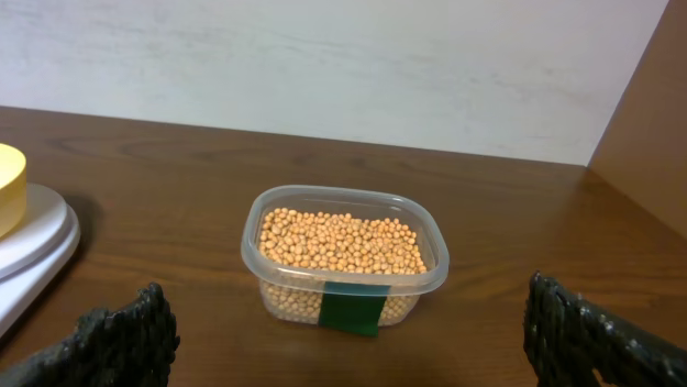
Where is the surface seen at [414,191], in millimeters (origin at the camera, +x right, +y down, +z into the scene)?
(101, -2, 505)

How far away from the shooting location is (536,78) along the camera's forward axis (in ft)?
1.959

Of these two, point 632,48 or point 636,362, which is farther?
point 632,48

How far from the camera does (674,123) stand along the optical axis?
535mm

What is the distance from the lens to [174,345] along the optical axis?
97 mm

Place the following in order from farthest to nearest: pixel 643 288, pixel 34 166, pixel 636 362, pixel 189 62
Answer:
1. pixel 189 62
2. pixel 34 166
3. pixel 643 288
4. pixel 636 362

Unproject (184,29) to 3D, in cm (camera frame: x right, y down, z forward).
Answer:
(-23.3, -24.0, 51.3)

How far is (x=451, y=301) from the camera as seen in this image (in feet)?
1.107

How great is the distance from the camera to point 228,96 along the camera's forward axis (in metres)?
0.568

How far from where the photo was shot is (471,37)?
0.555 meters

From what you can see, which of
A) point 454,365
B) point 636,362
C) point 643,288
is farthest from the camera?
point 643,288

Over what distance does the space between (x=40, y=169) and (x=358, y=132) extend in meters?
0.447

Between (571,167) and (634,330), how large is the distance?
2.346 feet

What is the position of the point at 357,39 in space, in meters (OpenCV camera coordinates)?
(0.022, -0.235, 0.541)

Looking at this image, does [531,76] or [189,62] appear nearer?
[189,62]

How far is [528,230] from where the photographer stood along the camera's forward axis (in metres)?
0.462

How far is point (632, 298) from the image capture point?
0.376m

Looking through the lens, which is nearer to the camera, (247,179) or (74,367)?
(74,367)

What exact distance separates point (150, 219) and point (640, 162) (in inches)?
28.54

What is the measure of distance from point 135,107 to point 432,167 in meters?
0.488

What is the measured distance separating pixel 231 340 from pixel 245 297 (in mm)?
43

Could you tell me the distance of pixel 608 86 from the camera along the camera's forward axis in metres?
0.616

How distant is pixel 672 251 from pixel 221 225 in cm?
56.7
